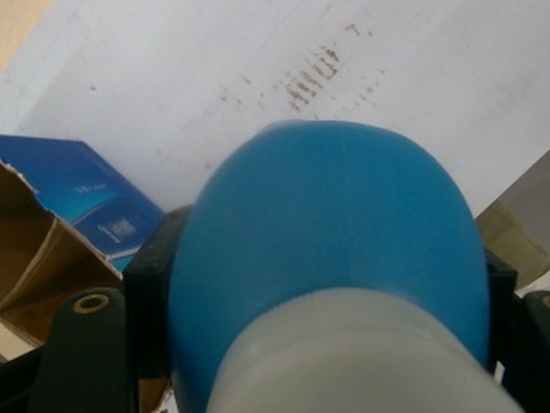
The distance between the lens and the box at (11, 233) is 36.6 cm.
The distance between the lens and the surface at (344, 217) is 7.1 cm.
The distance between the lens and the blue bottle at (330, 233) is 6.9 cm.
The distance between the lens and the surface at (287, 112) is 40.8 cm.
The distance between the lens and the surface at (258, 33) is 39.6 cm.
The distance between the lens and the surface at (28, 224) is 39.6 cm.
